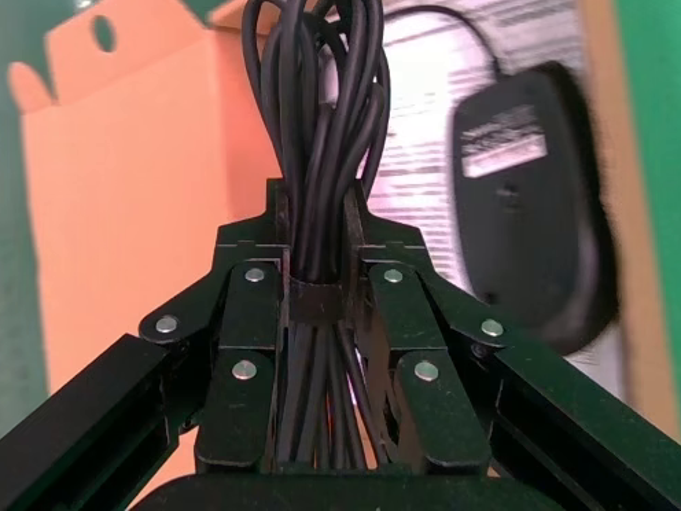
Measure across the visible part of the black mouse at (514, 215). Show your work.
Actual size ≈ 5.2 cm
Edges: (456, 227), (600, 200)
Size in the image = √((600 - 456)² + (227 - 200)²) = 147 px
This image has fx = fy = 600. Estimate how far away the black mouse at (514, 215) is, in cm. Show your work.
Distance = focal length · actual size / size in the image = 600 · 5.2 / 147 = 21.2 cm
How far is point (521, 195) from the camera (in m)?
0.207
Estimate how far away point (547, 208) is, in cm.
19.9
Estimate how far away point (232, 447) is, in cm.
8.1
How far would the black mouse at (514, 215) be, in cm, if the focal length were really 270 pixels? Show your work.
Distance = focal length · actual size / size in the image = 270 · 5.2 / 147 = 9.6 cm
